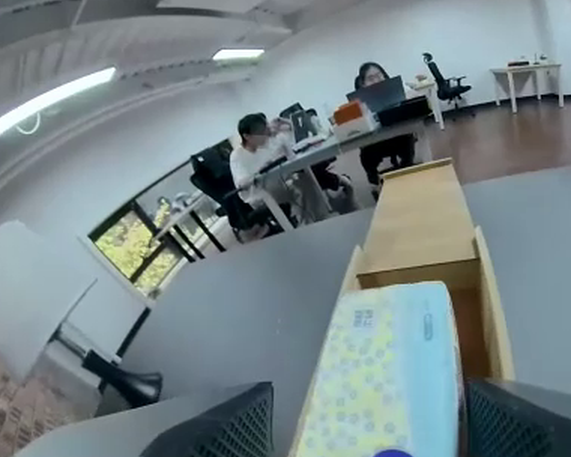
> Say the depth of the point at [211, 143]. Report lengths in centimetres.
around 408.9 cm
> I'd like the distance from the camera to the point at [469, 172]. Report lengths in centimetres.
around 159.8 cm
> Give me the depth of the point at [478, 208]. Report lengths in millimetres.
around 249 mm
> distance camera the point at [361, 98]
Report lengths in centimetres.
around 125.0 cm
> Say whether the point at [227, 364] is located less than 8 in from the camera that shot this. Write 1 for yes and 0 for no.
0
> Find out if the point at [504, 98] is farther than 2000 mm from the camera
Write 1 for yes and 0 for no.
1
